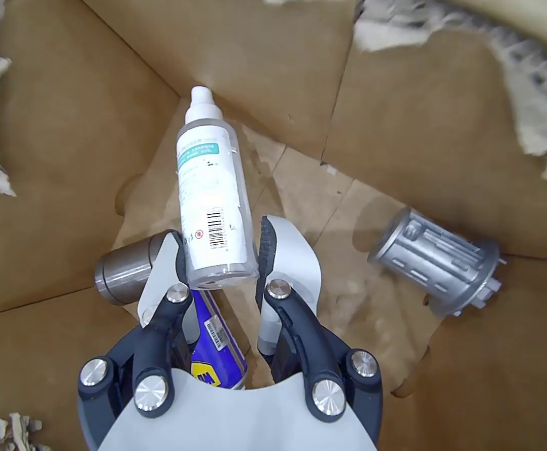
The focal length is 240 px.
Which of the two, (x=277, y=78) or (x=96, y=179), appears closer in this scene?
(x=277, y=78)

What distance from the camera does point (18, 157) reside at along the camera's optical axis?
120 mm

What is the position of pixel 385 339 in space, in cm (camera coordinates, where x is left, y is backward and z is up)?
(-8.7, -19.9, -9.2)

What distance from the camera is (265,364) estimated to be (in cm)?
21.4

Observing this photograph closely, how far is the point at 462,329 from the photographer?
0.559 ft

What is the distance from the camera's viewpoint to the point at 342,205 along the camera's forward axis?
0.204 metres

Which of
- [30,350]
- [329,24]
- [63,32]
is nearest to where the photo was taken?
[329,24]

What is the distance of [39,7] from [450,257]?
0.255 metres

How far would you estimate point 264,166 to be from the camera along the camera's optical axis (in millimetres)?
213

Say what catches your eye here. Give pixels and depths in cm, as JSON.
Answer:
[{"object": "blue can", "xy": [219, 346], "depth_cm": 17.9}, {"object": "white bottle", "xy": [213, 186], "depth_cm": 11.7}]

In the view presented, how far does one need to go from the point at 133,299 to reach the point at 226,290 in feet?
0.254

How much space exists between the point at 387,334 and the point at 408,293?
3.7 cm

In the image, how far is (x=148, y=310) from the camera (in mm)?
78

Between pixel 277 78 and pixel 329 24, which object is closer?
pixel 329 24

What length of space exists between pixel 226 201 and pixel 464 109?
0.306 feet

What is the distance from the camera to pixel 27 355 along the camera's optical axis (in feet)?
0.455

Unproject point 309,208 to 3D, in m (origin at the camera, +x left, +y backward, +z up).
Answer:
(-0.026, -0.208, 0.013)

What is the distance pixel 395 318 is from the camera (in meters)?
0.198
